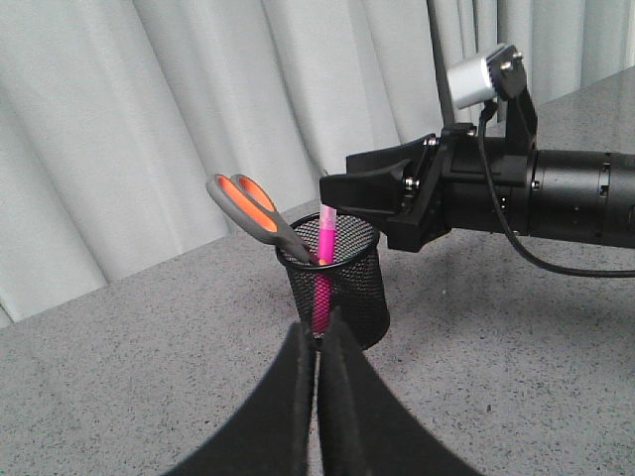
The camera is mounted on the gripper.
When you look at this photo, can you tell me which of the two, pixel 283,93 or pixel 230,359, is positioned farther away from the camera that took it? Tell me briefly.
Answer:
Pixel 283,93 is deeper.
Could you check if pixel 33,247 is closer to the camera than 30 centimeters?
Answer:
nope
Which of the two, pixel 71,435 or pixel 359,203, is further from the camera? Tell me briefly.
Answer:
Pixel 71,435, I'd say.
100 centimeters — is pixel 82,124 closer than that to the camera?
Answer:
yep
distance from camera to pixel 195,66? Tell me briefly.
Answer:
About 55.8 centimeters.
Estimate the real-world distance between pixel 195,66 and pixel 359,203. Tell me briefly.
Answer:
They're about 32.6 centimeters apart.
Measure how far pixel 82,124 and pixel 230,359 are from each other. Tell me briefly.
Answer:
Estimated: 30.4 centimeters.
